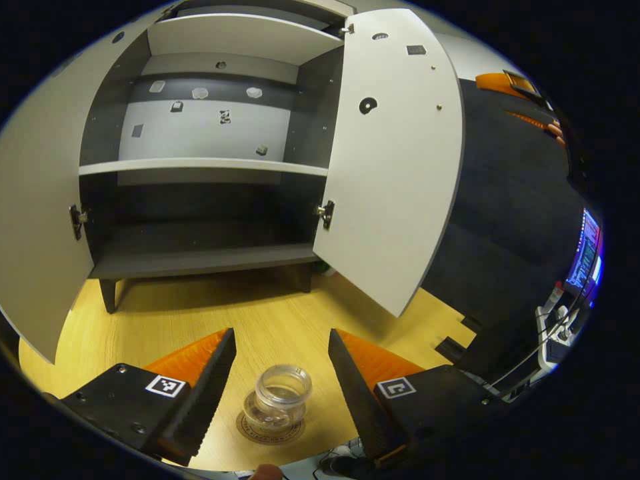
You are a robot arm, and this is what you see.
nearer to lens (the point at (x=413, y=291) / the point at (x=381, y=193)) = The point at (x=413, y=291).
the point at (x=301, y=99) z-depth = 46.9 cm.
the point at (x=290, y=326) compared to the point at (x=309, y=149), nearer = The point at (x=290, y=326).
